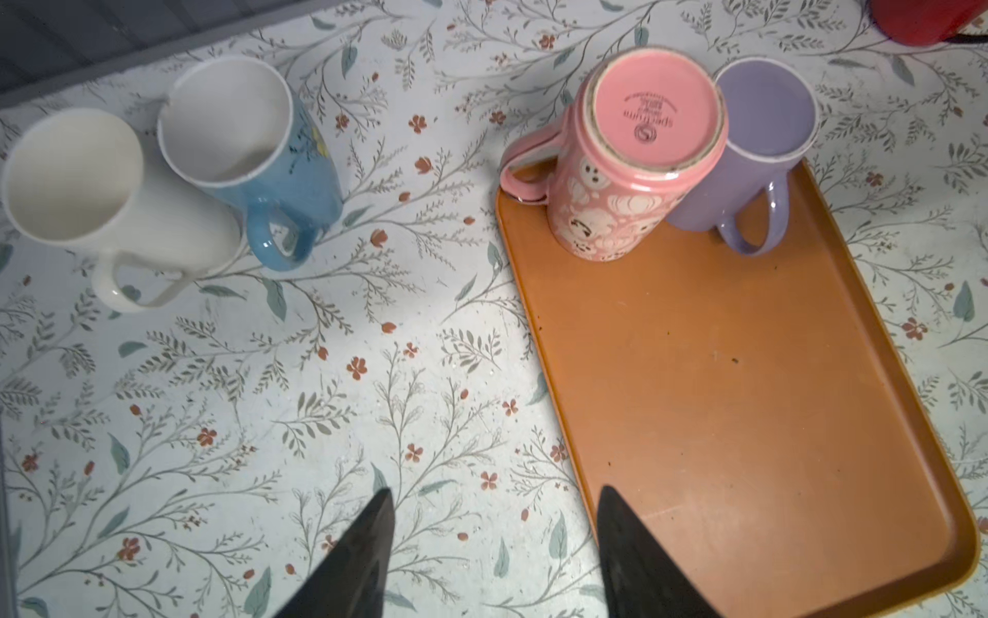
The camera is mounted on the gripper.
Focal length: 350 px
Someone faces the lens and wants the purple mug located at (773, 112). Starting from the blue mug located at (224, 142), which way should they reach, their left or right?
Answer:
Left
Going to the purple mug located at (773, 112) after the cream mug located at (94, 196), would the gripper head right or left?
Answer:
Right
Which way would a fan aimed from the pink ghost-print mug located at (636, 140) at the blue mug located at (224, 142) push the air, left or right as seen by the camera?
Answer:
Left
